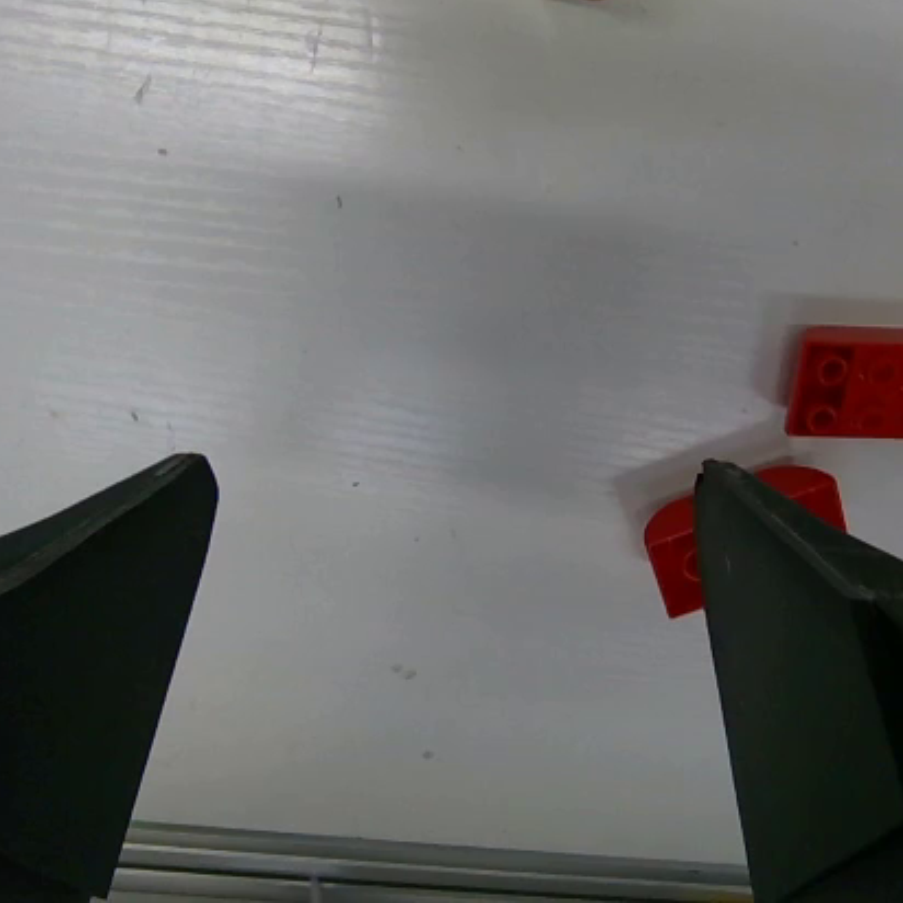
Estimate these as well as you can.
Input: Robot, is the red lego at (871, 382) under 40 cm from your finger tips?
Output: yes
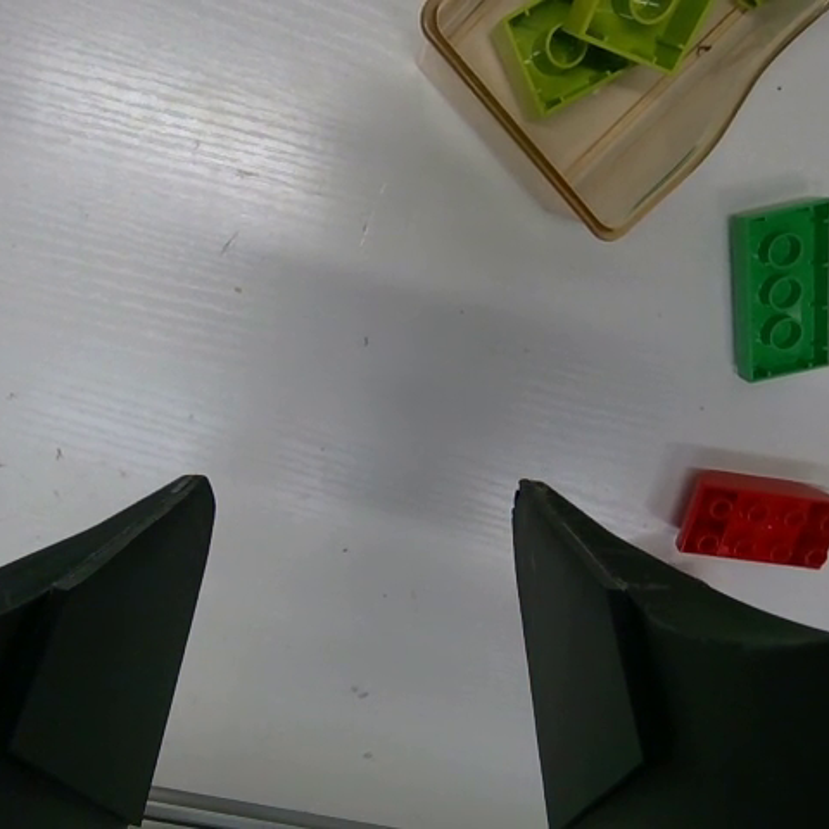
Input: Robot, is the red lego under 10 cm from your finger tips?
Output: no
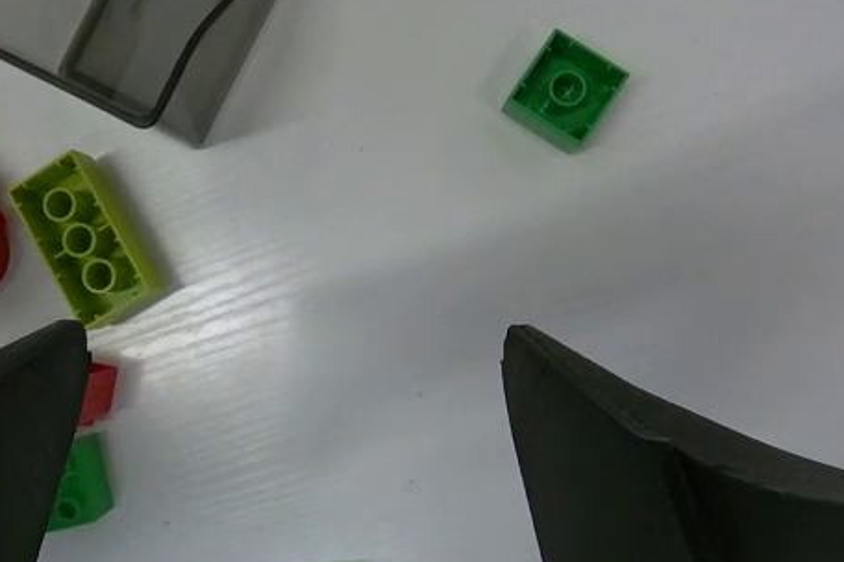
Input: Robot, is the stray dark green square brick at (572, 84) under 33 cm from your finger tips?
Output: yes
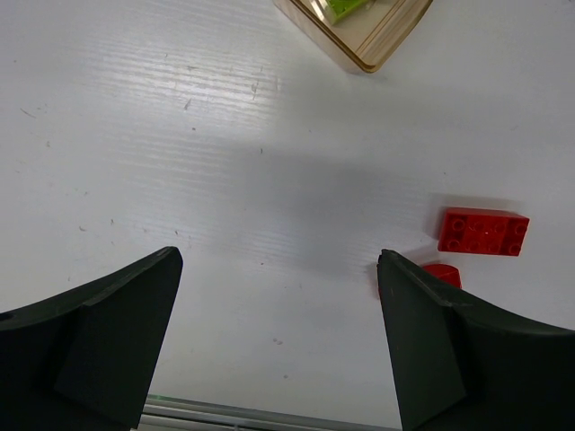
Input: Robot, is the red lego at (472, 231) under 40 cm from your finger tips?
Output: yes
